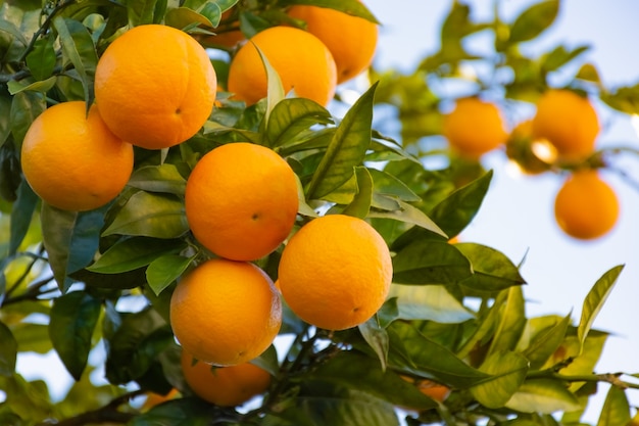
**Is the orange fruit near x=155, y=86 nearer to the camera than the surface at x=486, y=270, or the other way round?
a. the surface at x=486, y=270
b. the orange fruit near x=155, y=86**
b

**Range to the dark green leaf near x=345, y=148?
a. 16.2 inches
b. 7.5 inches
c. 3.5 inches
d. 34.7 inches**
d

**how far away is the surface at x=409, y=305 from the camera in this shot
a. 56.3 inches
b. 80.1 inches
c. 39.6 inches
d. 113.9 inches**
c

